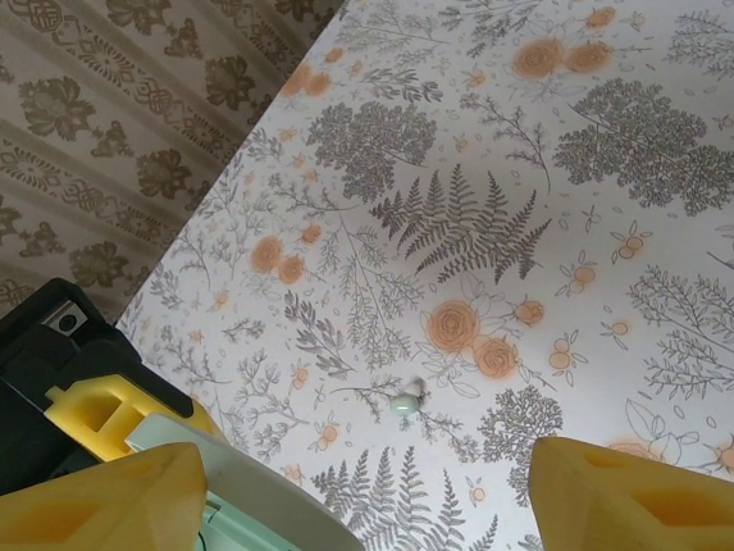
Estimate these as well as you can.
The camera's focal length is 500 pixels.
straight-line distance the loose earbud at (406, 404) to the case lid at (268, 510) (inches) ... 9.9
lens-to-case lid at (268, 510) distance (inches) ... 4.7
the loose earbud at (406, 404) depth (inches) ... 14.2
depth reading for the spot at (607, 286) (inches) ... 13.0
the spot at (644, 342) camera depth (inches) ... 12.2
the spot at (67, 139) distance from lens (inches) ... 21.1
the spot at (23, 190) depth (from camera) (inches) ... 20.9
